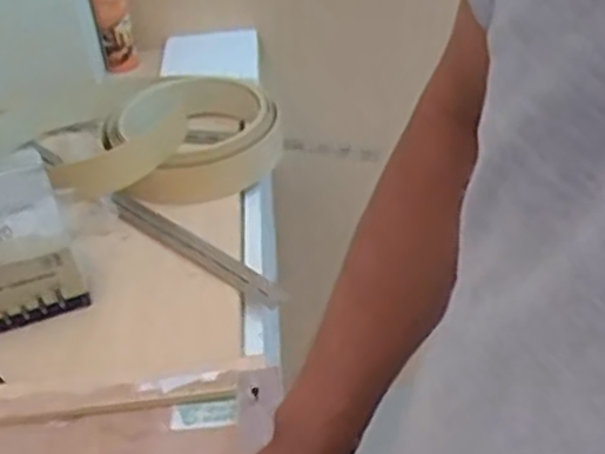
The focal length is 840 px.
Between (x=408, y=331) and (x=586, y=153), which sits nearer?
(x=586, y=153)

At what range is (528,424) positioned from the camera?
259 mm

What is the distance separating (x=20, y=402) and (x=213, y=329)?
19.4 centimetres

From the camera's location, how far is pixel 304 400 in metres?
0.533

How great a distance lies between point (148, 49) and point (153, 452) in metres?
0.741

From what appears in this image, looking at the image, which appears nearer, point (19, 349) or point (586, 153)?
point (586, 153)

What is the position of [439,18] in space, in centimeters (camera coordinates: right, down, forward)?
(20.4, -30.9, 125.5)

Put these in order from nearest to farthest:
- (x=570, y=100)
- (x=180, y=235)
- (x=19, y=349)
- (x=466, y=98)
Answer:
(x=570, y=100) < (x=466, y=98) < (x=19, y=349) < (x=180, y=235)

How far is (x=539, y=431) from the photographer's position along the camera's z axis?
0.832 ft

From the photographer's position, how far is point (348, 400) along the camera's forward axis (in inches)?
20.62

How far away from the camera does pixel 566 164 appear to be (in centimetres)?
24.6

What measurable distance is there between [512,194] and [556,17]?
0.196 feet

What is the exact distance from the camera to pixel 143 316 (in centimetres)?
85.8

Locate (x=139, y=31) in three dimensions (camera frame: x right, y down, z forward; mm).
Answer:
(-239, -286, 1241)

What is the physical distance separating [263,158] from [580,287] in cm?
83.4

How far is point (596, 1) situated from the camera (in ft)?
0.737

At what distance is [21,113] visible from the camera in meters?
1.219

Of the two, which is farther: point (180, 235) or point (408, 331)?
point (180, 235)

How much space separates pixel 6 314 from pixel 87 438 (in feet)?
0.692

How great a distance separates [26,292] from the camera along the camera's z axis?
83.8cm

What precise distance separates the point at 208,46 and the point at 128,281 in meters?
0.461

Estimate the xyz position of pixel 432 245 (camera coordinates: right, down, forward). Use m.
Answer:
(0.079, 0.011, 0.511)

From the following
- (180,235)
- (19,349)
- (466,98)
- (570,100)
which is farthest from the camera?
(180,235)
